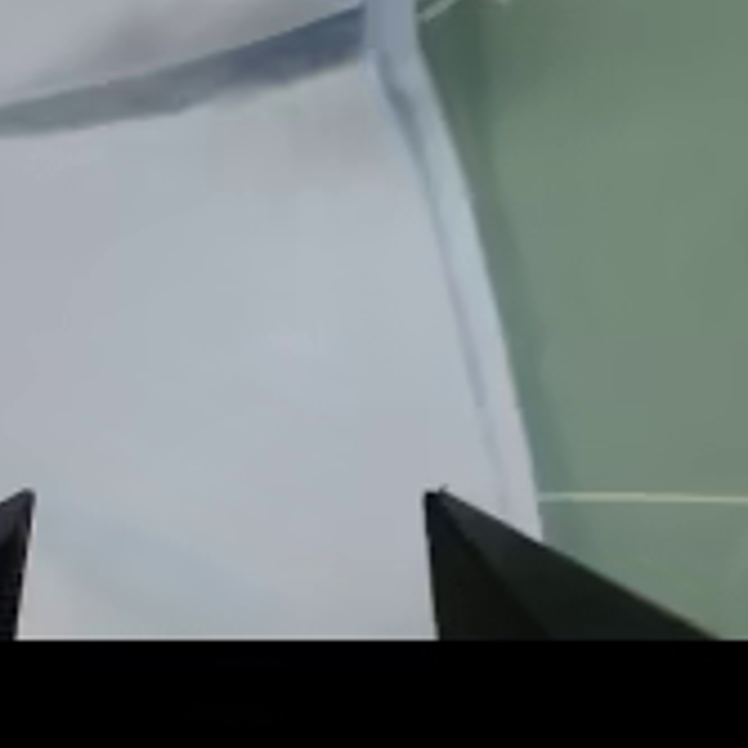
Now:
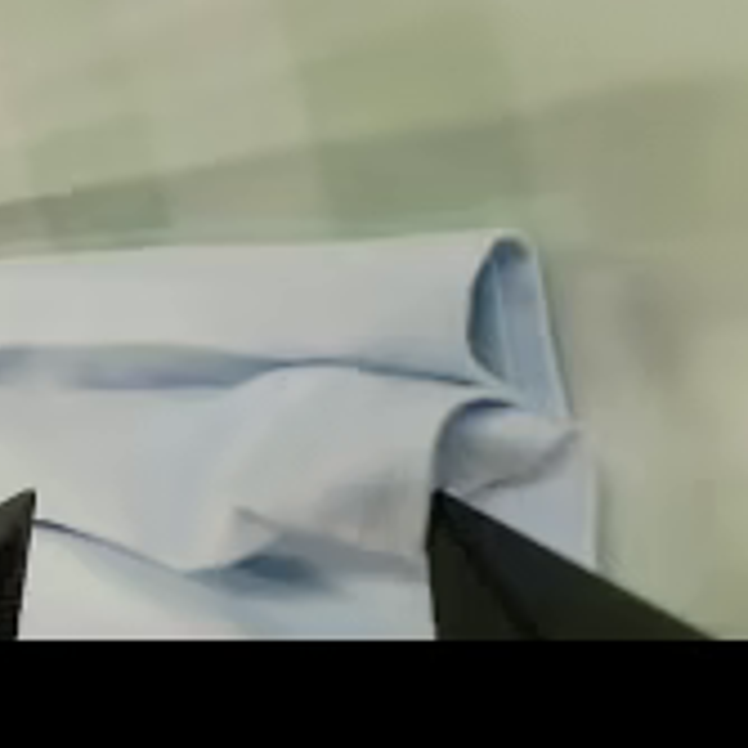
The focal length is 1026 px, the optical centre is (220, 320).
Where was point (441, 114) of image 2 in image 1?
out of view
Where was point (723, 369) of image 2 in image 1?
out of view
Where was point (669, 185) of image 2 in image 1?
out of view
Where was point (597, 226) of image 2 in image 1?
out of view
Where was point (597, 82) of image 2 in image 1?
out of view
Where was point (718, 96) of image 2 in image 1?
out of view
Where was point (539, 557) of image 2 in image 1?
on the gripper
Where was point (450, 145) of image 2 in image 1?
out of view
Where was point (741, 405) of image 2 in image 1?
out of view
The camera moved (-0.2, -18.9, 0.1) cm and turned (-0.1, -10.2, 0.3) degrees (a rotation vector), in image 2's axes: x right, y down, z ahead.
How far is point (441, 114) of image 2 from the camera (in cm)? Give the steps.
In image 1: out of view, so can't triangulate
Depth by eye: about 18.4 cm
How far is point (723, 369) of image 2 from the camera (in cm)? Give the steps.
In image 1: out of view, so can't triangulate
Depth by eye: about 16.9 cm
